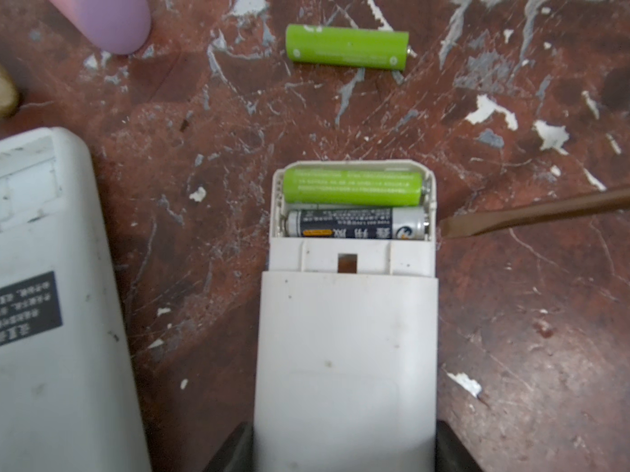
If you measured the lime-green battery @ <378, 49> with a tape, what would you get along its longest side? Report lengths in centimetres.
Approx. 4.3 cm.
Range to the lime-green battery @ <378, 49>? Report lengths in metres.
Approx. 0.104 m.
